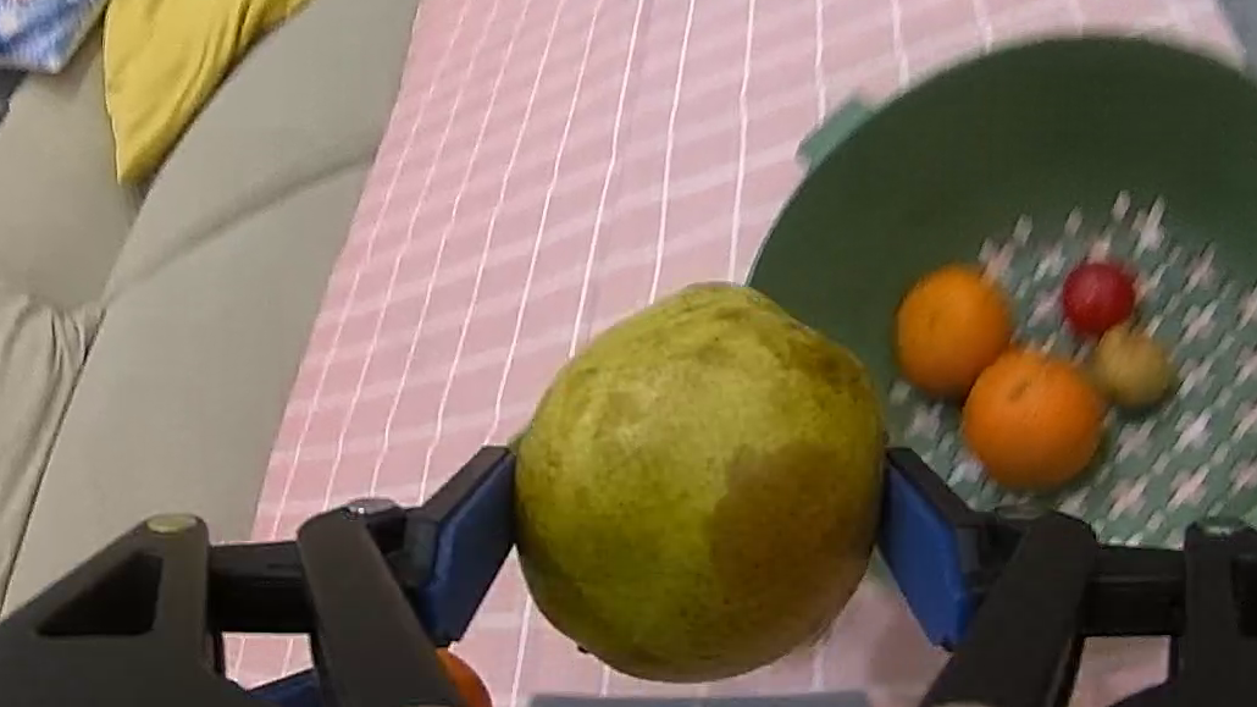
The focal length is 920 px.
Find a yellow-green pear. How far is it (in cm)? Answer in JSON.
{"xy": [698, 490], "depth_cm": 11.4}
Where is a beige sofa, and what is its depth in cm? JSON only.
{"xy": [40, 308], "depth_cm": 95.3}
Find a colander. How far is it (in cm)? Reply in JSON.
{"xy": [1064, 110], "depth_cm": 31.3}
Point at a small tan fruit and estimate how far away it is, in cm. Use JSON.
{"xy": [1134, 364], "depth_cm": 27.4}
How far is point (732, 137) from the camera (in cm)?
49.8
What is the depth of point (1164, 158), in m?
0.299
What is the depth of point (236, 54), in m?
1.214
